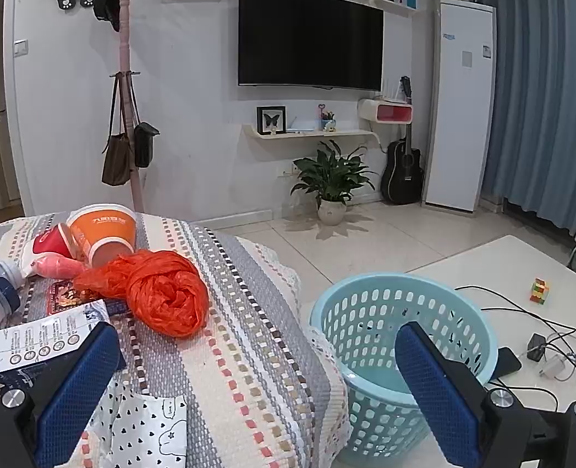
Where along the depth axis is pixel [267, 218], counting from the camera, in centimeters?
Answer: 228.3 cm.
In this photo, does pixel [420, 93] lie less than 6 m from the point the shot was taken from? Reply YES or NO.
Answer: YES.
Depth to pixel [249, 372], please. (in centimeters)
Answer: 25.7 cm.
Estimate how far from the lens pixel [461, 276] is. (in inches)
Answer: 39.5 in.
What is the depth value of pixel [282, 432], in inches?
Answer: 8.3 in.
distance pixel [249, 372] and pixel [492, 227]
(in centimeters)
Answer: 265.7 cm.
